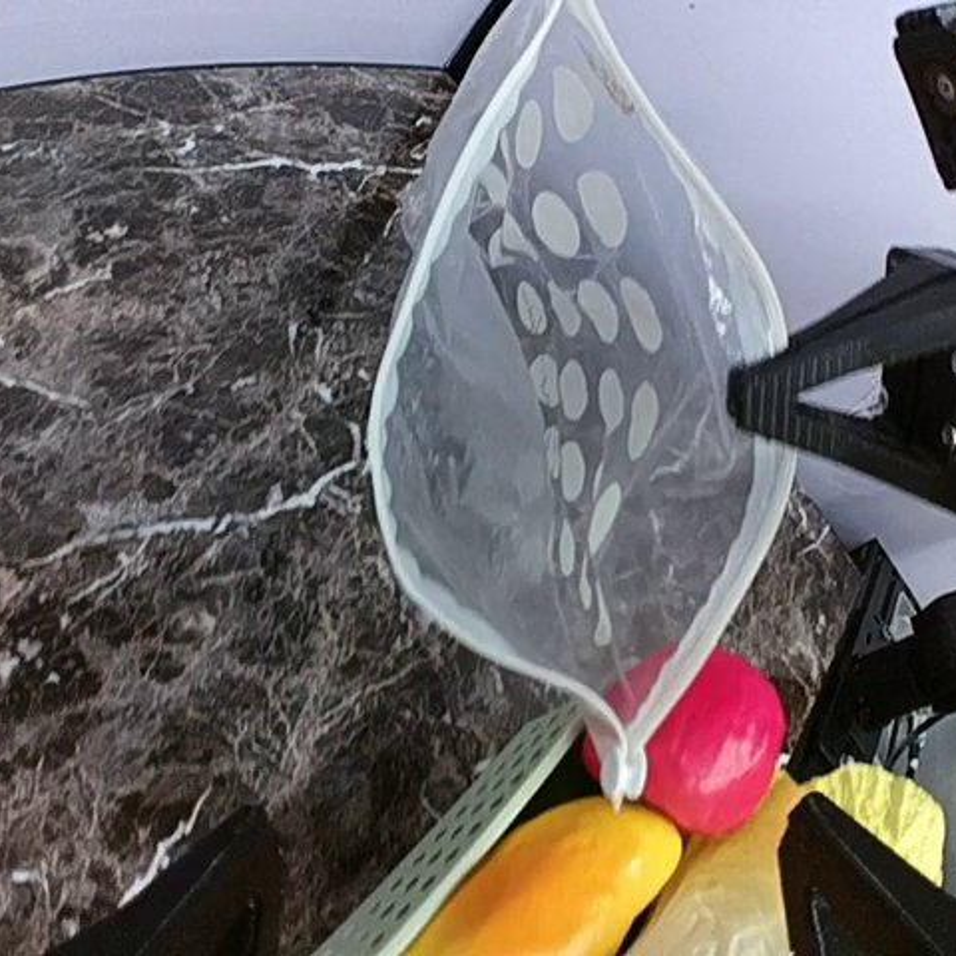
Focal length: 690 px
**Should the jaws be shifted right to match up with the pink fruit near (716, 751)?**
yes

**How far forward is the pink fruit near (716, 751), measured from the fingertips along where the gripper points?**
Around 100 mm forward.

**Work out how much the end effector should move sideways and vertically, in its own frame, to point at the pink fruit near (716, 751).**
Move 66 mm right and 88 mm down.

